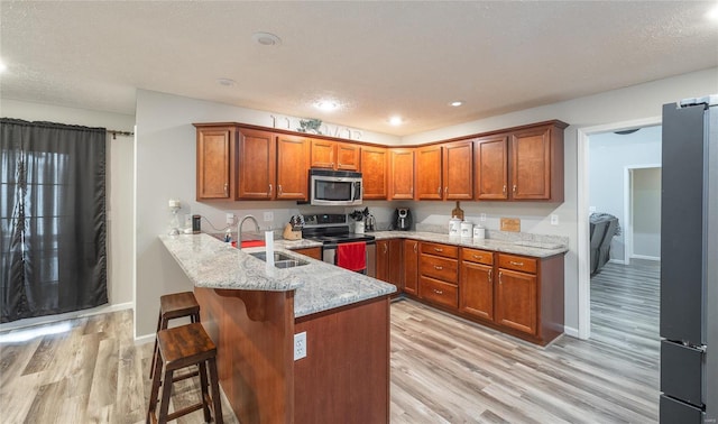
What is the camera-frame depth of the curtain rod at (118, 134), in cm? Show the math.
Edges: (107, 133), (134, 134)
True size across the view ≈ 34.7 cm
Size in pixels = √((134 − 107)² + (134 − 133)²) = 27 px
Focal length ≈ 310 px
Distance from the camera = focal length × true size ÷ size in pixels = 310 × 34.7 ÷ 27 = 398.4 cm
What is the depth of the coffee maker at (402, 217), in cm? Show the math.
Edges: (403, 207), (403, 230)
True size across the view ≈ 38.6 cm
Size in pixels = 230 − 207 = 23 px
Distance from the camera = focal length × true size ÷ size in pixels = 310 × 38.6 ÷ 23 = 520.3 cm
